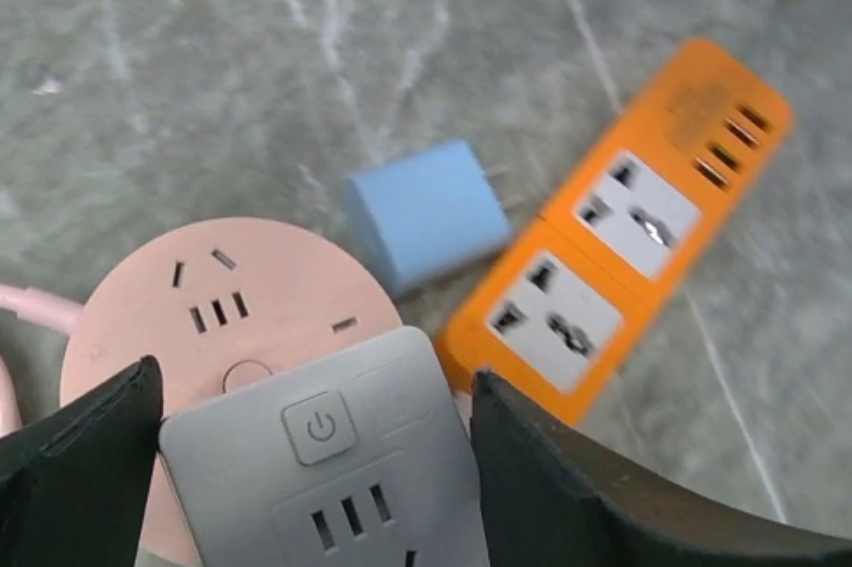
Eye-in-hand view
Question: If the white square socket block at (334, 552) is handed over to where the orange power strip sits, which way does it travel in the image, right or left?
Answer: right

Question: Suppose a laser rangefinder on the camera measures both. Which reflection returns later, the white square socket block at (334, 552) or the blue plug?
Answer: the blue plug

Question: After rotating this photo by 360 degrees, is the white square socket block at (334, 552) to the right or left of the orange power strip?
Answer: left

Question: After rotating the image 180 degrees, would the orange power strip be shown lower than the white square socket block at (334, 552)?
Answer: yes

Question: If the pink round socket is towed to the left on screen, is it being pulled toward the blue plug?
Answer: no

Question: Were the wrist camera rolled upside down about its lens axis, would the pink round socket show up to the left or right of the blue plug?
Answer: right

